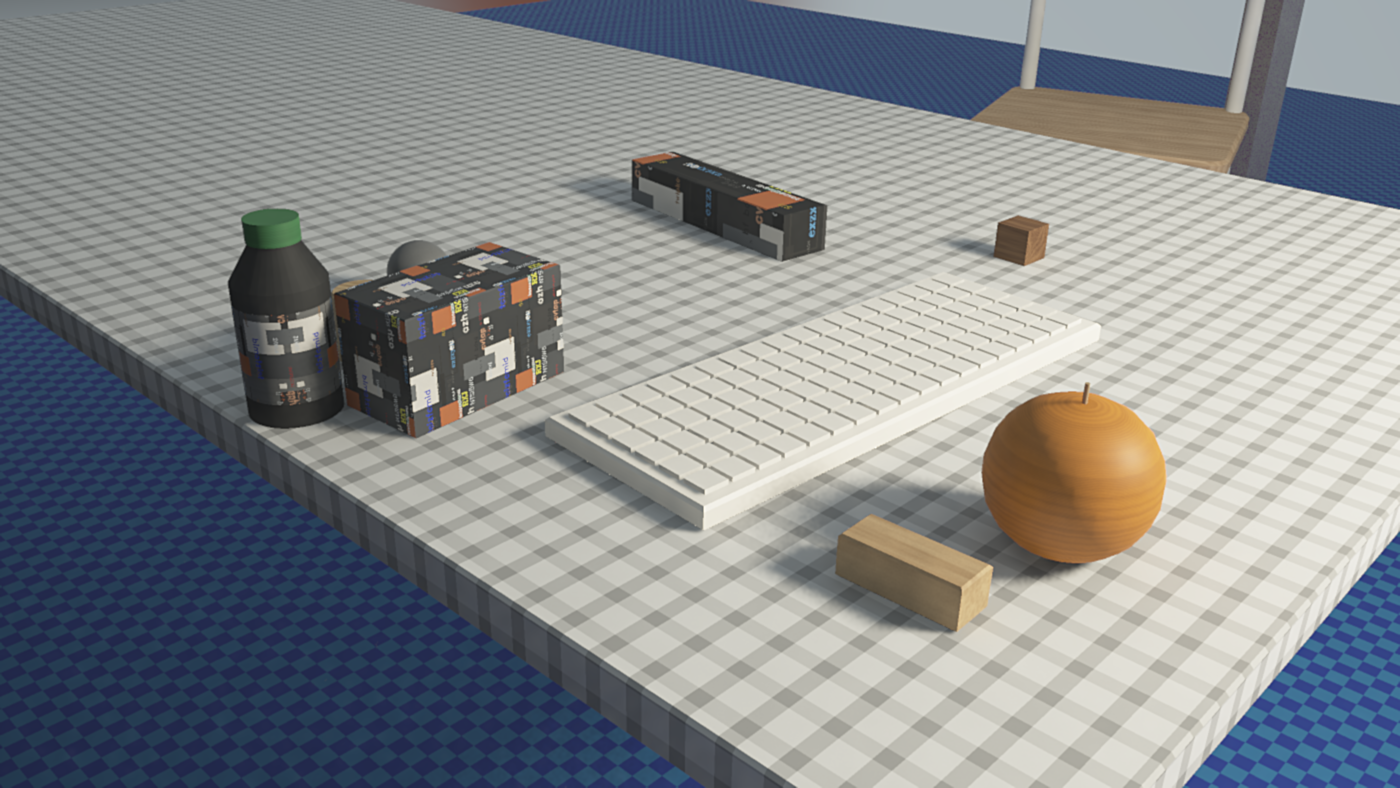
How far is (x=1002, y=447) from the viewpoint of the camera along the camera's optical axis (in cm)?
57.7

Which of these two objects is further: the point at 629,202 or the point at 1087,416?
the point at 629,202

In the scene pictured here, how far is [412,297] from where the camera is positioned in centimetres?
69.3

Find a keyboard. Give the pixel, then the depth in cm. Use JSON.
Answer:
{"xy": [814, 395], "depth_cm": 71.6}

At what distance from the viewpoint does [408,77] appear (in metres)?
1.534

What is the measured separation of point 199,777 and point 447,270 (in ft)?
2.928

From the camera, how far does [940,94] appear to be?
175.49 inches

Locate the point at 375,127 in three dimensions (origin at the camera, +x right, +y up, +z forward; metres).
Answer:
(-0.341, 0.280, 1.312)

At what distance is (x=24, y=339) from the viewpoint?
2.404 meters

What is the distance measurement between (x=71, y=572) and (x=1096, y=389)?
1.470 metres

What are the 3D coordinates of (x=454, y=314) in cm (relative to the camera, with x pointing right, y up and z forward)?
(-13.6, 4.4, 68.9)

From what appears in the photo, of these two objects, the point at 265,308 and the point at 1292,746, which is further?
the point at 1292,746

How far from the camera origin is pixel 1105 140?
2080 millimetres

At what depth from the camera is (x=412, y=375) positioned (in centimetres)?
67.8

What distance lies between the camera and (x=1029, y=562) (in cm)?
59.4

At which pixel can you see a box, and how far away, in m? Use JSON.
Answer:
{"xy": [730, 205], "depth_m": 0.991}

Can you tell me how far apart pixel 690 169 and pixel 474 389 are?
15.85 inches

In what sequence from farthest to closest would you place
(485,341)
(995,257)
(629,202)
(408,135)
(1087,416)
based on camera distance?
(408,135) > (629,202) > (995,257) > (485,341) > (1087,416)

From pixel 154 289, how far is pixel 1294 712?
4.364 ft
